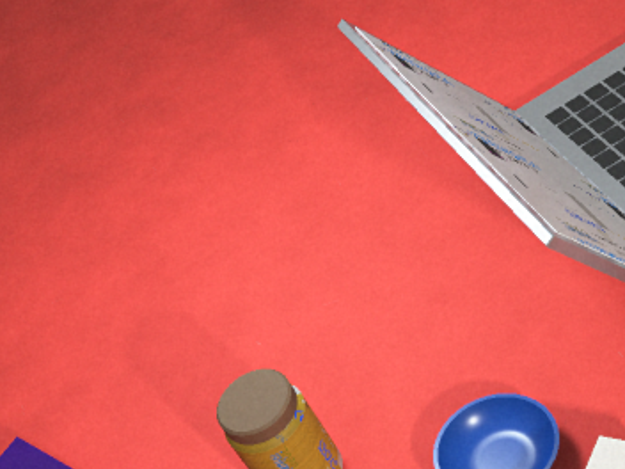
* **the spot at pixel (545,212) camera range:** 750 mm
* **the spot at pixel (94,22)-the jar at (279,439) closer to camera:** the jar at (279,439)
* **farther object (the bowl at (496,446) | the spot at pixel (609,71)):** the spot at pixel (609,71)
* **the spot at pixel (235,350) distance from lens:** 1012 mm
